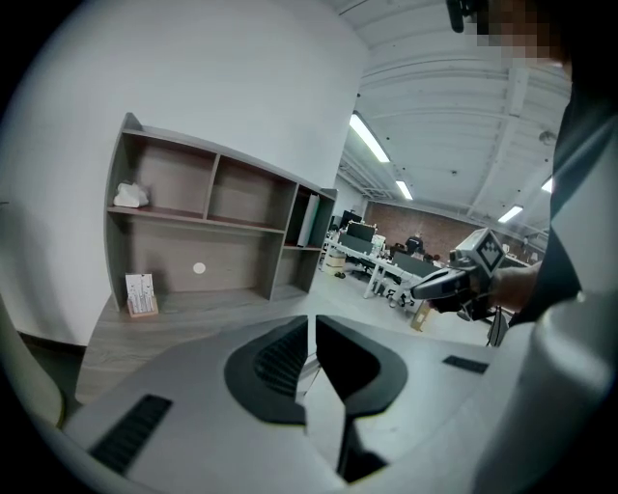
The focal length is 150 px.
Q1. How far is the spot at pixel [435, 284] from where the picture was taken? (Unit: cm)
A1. 21 centimeters

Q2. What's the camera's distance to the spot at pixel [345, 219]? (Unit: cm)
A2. 465 centimeters

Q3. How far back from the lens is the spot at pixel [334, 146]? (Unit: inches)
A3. 30 inches

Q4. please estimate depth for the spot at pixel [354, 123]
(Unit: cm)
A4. 143 centimeters

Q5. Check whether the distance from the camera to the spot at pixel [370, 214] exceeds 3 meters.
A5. yes

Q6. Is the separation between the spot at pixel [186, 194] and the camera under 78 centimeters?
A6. yes

